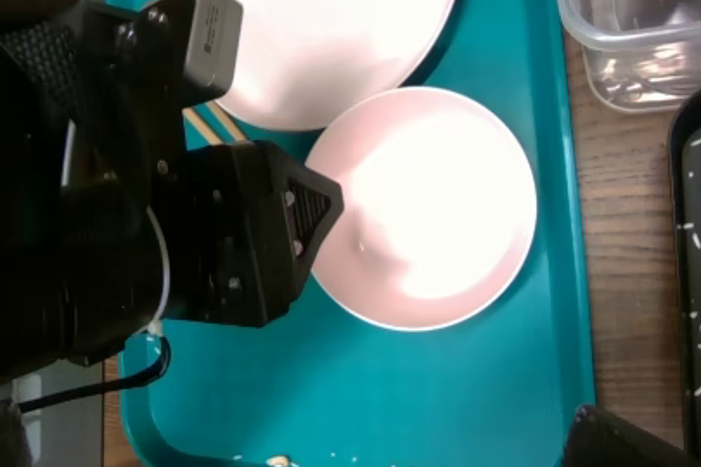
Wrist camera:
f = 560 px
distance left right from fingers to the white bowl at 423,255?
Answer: 7.1 cm right
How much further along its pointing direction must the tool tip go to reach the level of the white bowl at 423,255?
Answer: 20.8 cm
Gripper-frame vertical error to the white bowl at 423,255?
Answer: 7.3 cm down
